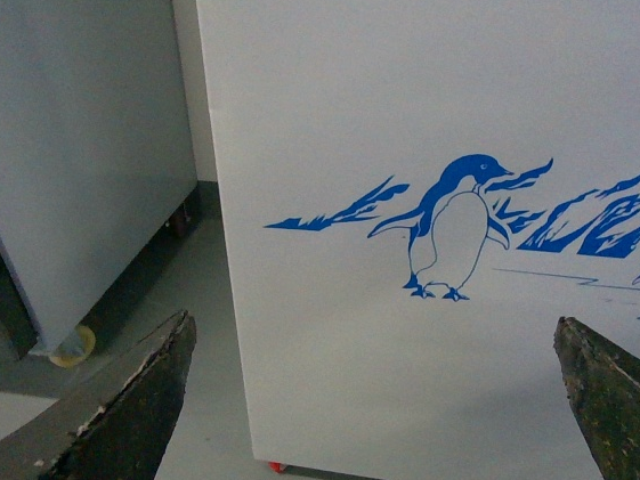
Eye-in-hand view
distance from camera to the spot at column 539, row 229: 12.9 in
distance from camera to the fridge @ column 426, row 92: 11.6 in
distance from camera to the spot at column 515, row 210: 12.9 in
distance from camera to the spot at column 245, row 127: 13.0 in
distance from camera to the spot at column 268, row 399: 19.5 in
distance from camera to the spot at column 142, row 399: 3.1 in
